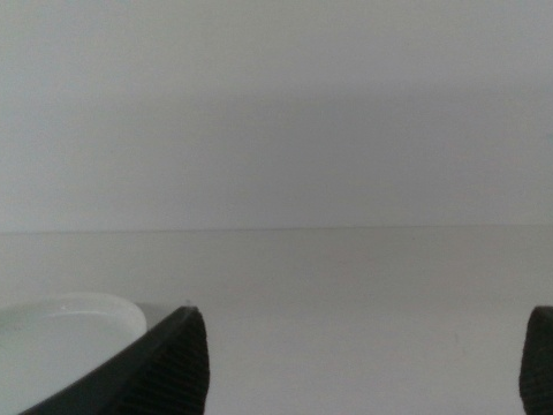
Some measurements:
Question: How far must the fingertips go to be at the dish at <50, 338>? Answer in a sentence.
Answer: The gap between the jaw tips and the dish at <50, 338> is about 42.3 cm.

